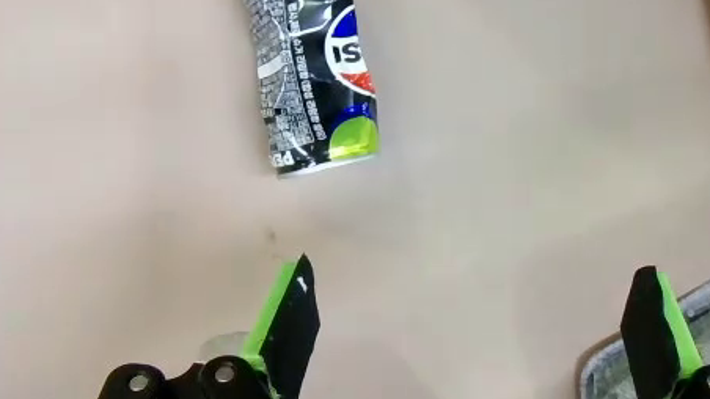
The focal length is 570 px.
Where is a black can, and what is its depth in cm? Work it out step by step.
Pixel: (314, 82)
Endpoints: (256, 60), (358, 40)
Size in pixels = √((358 - 256)² + (60 - 40)²) = 104 px
True size ≈ 5.3 cm
Distance = focal length · true size / size in pixels = 570 · 5.3 / 104 = 29.0 cm
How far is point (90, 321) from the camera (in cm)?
25.9
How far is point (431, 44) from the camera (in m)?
0.366
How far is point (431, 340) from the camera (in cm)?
35.2
